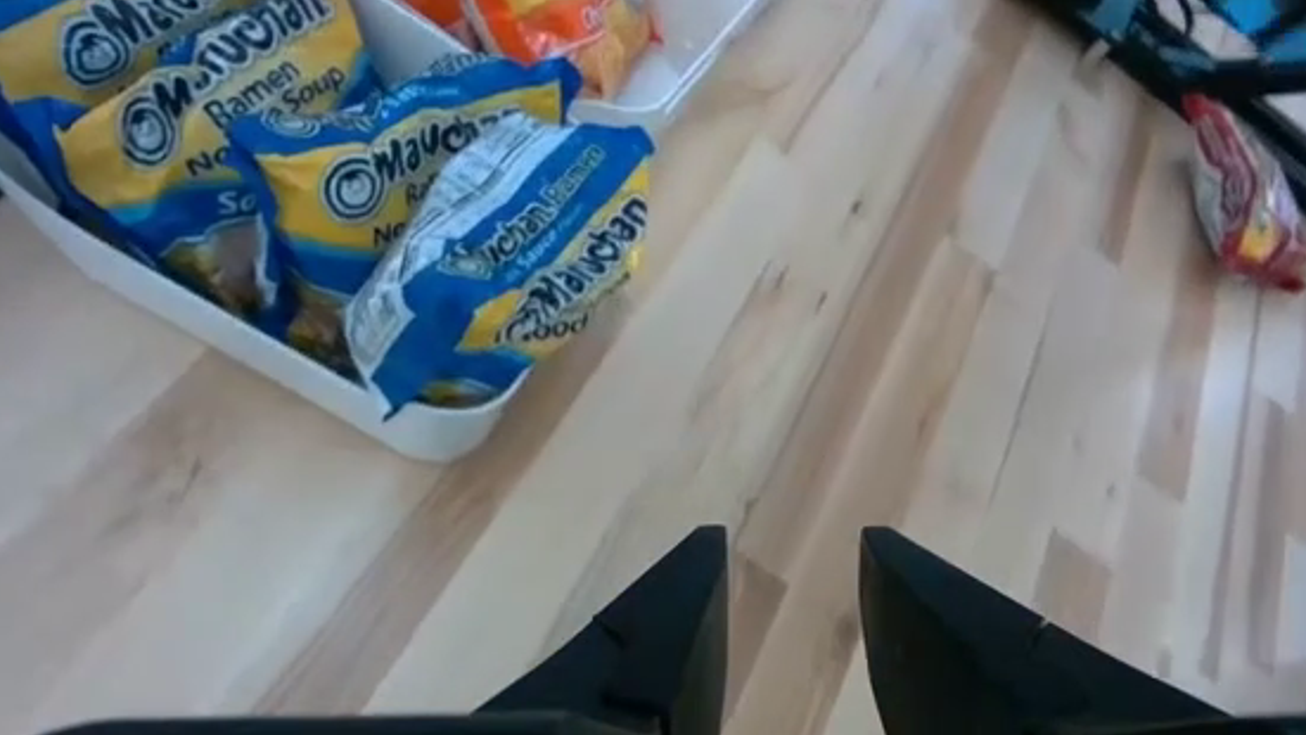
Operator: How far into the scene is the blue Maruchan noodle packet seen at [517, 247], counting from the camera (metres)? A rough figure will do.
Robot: The camera is 0.26 m from the blue Maruchan noodle packet seen at [517, 247].
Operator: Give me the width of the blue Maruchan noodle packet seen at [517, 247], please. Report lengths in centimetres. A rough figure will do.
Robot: The blue Maruchan noodle packet seen at [517, 247]: about 6 cm.
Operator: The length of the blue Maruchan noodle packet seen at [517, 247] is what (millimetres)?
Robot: Maybe 129 mm.
